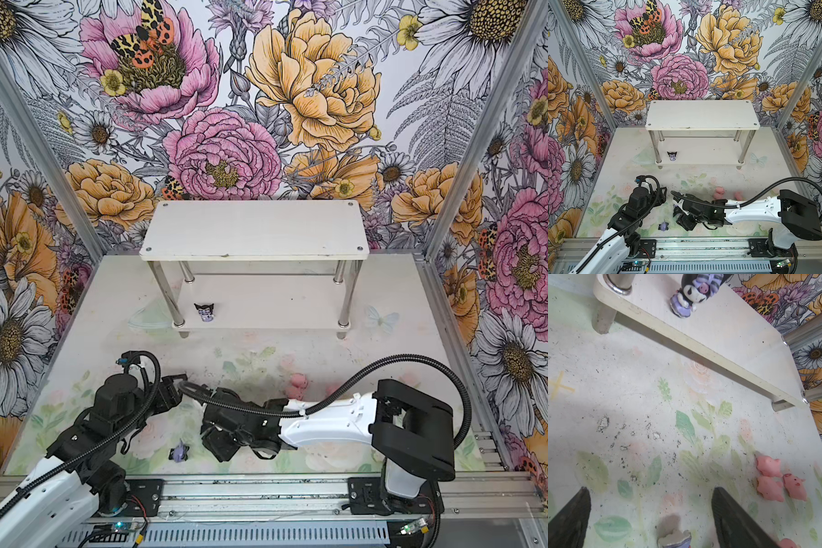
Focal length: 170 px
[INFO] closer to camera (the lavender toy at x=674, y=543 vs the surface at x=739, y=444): The lavender toy at x=674, y=543
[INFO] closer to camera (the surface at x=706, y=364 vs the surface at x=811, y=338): The surface at x=706, y=364
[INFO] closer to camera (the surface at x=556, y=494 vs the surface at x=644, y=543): The surface at x=556, y=494
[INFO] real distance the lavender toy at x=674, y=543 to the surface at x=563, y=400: 172 mm
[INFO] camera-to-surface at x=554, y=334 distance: 158 mm
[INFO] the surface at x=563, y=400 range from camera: 148 mm
